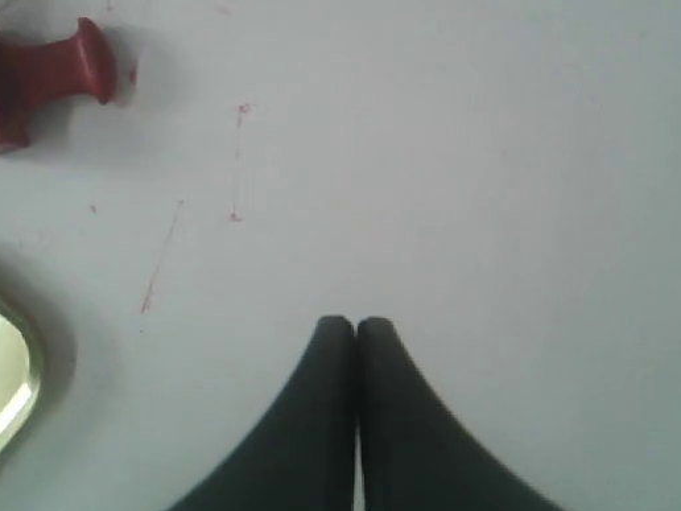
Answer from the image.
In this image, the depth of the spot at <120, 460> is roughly 23.6 cm.
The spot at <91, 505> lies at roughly 23.8 cm from the camera.
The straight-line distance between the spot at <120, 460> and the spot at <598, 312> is 17.4 cm.
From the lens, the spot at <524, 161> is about 21.9 cm away.
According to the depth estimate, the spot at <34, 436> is 23.7 cm from the camera.
